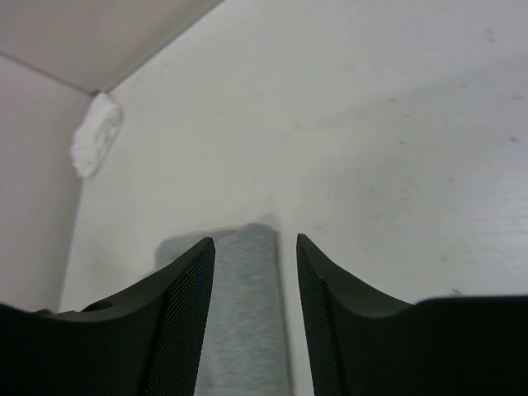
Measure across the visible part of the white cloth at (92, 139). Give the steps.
Actual size ≈ 17.5 cm
Edge pixels: (76, 171), (114, 100)
Size in pixels = √((114 − 76)² + (171 − 100)²) = 81 px
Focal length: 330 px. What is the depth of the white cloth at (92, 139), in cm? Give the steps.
Depth = focal length × actual size / size in pixels = 330 × 17.5 / 81 = 71.3 cm
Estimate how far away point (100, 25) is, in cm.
60.2
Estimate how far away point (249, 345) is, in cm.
31.0
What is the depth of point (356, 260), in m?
0.260
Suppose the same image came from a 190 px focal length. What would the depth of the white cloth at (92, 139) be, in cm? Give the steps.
Depth = focal length × actual size / size in pixels = 190 × 17.5 / 81 = 41.0 cm
